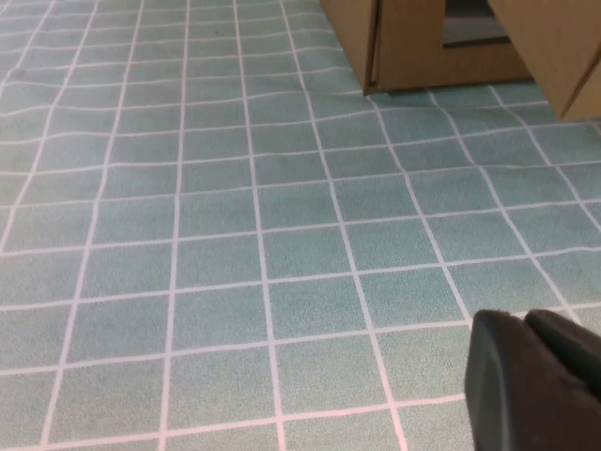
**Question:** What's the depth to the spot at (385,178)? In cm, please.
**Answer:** From the lens, the spot at (385,178) is about 36.0 cm away.

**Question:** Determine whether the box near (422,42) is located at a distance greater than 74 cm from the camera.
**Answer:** nope

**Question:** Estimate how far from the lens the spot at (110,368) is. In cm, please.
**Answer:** The range from the camera to the spot at (110,368) is 25.7 cm.

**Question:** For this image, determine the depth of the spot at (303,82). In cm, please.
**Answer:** The spot at (303,82) appears at a camera distance of 45.7 cm.

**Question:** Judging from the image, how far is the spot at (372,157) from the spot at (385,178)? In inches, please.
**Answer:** The distance of the spot at (372,157) from the spot at (385,178) is about 1.0 in.

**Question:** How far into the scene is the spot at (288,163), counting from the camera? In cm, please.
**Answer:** From where the picture was taken, the spot at (288,163) is about 37.5 cm away.

